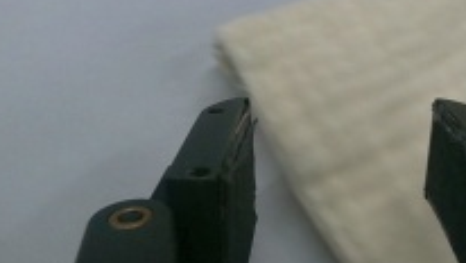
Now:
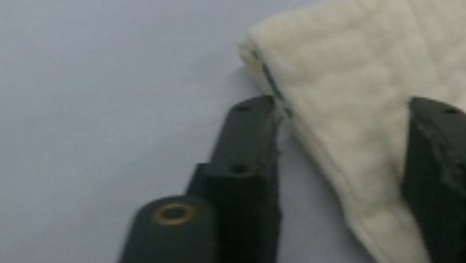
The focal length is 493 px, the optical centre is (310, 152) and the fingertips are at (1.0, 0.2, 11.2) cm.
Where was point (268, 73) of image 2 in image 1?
[232, 73]
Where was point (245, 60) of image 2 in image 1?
[219, 60]
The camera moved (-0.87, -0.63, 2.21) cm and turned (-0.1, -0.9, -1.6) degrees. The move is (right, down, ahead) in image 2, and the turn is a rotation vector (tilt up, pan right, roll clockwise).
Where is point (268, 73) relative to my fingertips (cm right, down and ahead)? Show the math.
Same point in image 1: (232, 73)
Lens distortion: small
Corrected for the turn = (232, 73) rotated by (0.1, 0.9, 1.6) degrees = (242, 70)
Parallax in x = 242 - 268 = -26 px
Pixels from centre = 242 - 310 = -68 px
Depth = (focal length * move right - pixels from centre * move ahead) / parallax = (493 * (-0.87) - (-68) * 2.21) / (-26) = (-428.91 - (-150.28)) / (-26) = -278.63 / (-26) = 10.7 cm
Right of the camera = (x - centre x) * depth / focal length = (268 - 310) * 10.7 / 493 = -0.9 cm
Down from the camera = (y - centre y) * depth / focal length = (73 - 152) * 10.7 / 493 = -1.7 cm
Offset = (right, down, depth) - fingertips = (-0.9, -1.7, 10.7) - (1.0, 0.2, 11.2) = (-1.9, -1.9, -0.5) cm
Between the fingers? no
